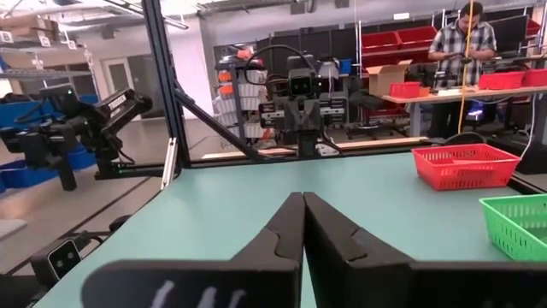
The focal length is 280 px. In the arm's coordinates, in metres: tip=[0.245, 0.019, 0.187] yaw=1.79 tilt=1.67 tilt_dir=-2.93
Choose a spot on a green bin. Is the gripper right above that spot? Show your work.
Green bin: at (515, 214)
Spot straight below the gripper: below the image
Gap right in the image ≈ 0.286 m
Gap up in the image ≈ 0.227 m
Image right, in the arm's axes = (cos(yaw), sin(yaw)) = (cos(1.79), sin(1.79)) = (-0.217, 0.976)
Image up, in the arm's axes = (-sin(yaw), cos(yaw)) = (-0.976, -0.217)
Move = gap right × image right + gap up × image up = 0.286 × (-0.217, 0.976) + 0.227 × (-0.976, -0.217) = (-0.284, 0.230) m
Target = tip + move = (0.245, 0.019) + (-0.284, 0.230) = (-0.039, 0.249) m
Distance to move = √((-0.284)² + 0.230²) = 0.365 m
Lined up (within 0.02 m)? 0.365 ≥ 0.02, so no
